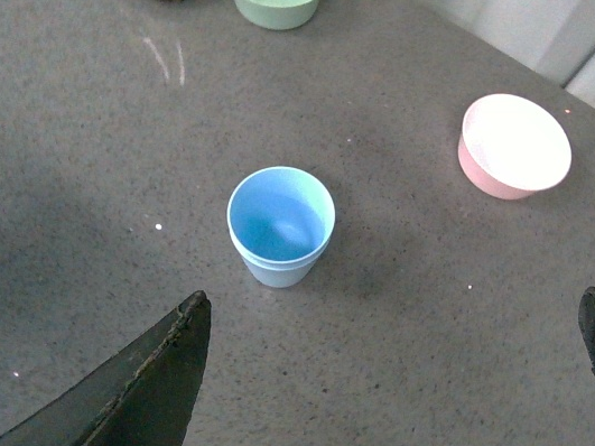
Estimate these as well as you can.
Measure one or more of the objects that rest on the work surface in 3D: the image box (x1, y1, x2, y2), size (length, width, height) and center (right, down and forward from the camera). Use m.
1. blue plastic cup: [226, 166, 335, 288]; [0.076, 0.076, 0.096]; [-0.014, 0.013, 0.369] m
2. pink plastic cup: [458, 94, 571, 199]; [0.125, 0.117, 0.044]; [0.229, -0.077, 0.456] m

